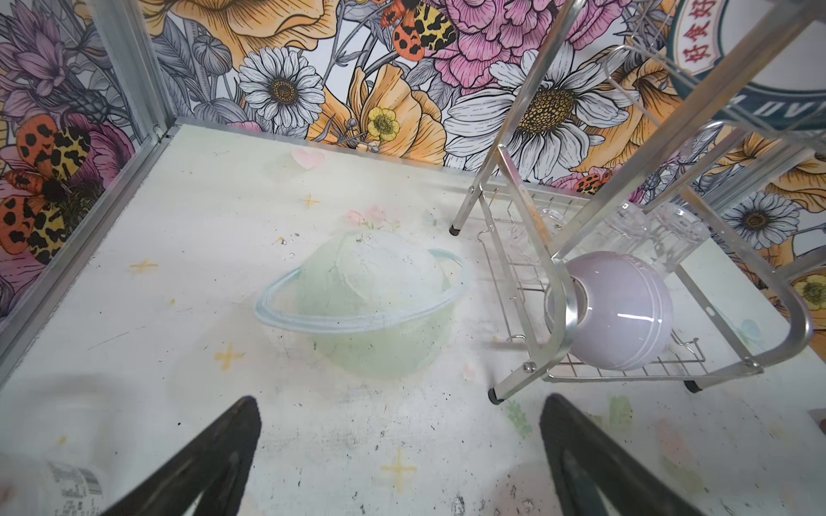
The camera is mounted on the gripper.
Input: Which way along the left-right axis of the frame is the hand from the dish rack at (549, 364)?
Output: Left
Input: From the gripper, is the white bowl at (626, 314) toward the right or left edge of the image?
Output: Right
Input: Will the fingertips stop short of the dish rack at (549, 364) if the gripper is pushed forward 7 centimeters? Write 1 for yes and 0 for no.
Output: 1
